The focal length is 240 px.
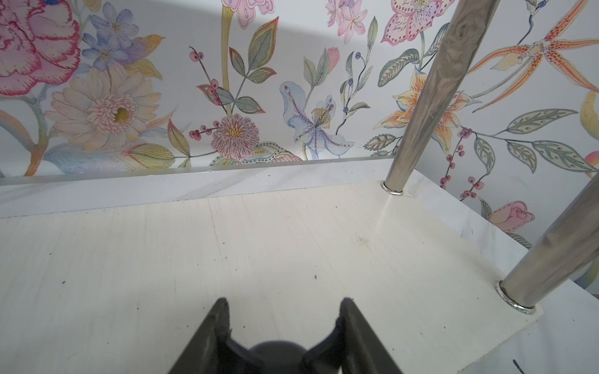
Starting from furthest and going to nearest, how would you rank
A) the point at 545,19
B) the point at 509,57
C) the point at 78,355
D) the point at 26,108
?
the point at 509,57 > the point at 545,19 > the point at 26,108 > the point at 78,355

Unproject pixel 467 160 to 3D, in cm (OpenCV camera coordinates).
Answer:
(37.8, -5.8, 57.0)

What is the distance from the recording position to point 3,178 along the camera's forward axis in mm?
306

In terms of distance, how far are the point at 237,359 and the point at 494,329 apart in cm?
22.3

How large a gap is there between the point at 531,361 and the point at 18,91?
64.7 cm

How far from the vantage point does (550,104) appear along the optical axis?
1.473ft

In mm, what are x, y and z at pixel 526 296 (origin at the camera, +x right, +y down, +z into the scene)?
(197, 89, 228)

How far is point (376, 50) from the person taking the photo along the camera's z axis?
0.486m

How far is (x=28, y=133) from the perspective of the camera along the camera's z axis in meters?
0.297

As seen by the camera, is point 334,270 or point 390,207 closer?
point 334,270

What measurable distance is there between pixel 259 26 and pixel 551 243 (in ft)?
1.366

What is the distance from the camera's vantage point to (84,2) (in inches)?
10.34

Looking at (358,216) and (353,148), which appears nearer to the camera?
(358,216)

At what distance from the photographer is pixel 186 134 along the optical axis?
0.398 m

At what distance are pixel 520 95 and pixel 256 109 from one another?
0.504 metres

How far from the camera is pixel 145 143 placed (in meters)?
0.373

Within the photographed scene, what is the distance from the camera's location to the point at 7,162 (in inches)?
11.85
